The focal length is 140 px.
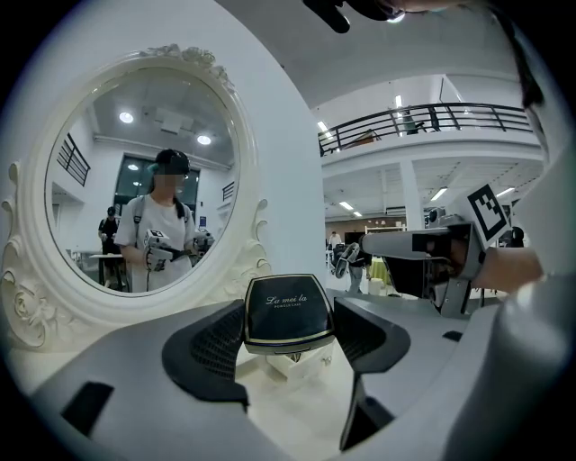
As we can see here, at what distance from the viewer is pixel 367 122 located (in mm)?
2334

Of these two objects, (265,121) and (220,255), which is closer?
(220,255)

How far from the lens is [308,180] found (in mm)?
708

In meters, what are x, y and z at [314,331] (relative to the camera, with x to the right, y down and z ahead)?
(0.021, 0.074, 0.087)

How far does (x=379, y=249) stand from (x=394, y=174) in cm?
329.4

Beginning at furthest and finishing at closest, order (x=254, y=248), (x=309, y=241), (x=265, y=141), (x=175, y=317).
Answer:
(x=309, y=241)
(x=265, y=141)
(x=254, y=248)
(x=175, y=317)

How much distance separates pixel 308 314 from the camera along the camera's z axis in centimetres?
9.6

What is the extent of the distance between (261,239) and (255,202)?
107 millimetres

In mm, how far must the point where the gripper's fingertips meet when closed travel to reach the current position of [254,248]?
263

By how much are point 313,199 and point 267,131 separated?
16.82 inches

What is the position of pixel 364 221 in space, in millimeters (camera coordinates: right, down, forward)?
(3117, -405, 5041)

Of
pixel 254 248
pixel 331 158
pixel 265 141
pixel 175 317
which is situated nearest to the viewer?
pixel 175 317

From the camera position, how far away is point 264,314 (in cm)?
9.6

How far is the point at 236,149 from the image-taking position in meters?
0.348

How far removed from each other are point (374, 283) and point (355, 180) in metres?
2.314

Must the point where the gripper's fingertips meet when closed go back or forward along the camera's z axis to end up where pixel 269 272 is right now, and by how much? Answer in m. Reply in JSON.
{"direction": "forward", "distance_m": 0.281}

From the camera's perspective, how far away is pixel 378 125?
2.131 metres

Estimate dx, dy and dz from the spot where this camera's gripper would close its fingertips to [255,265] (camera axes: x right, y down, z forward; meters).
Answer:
(-0.095, 0.038, 0.251)

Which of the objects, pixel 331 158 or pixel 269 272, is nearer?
pixel 269 272

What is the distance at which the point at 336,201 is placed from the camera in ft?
14.508

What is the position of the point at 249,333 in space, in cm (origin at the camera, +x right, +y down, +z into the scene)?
(-2.9, 7.9, 8.8)

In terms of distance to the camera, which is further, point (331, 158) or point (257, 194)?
point (331, 158)

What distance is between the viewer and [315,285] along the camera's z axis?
111 mm

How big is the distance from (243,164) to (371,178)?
3.264 metres

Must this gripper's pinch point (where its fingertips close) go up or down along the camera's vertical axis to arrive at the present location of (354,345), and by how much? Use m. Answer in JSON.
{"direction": "down", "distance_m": 0.025}

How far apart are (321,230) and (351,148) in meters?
2.433

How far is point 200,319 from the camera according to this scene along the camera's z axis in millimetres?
65
